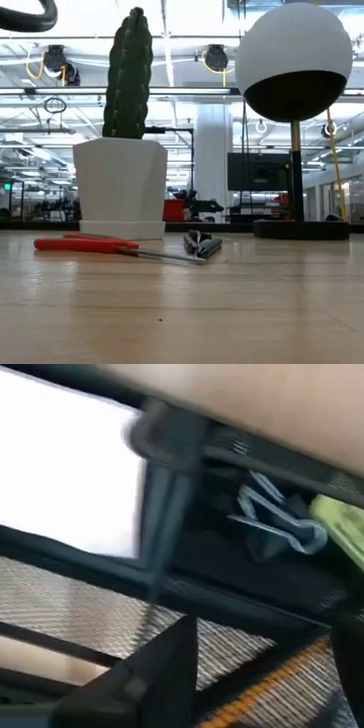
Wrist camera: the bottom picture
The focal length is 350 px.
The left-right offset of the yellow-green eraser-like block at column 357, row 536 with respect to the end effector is 4.0 cm to the right.
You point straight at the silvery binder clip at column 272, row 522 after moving 0.7 cm to the right and 2.2 cm up.
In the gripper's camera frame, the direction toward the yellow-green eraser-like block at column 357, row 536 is up.
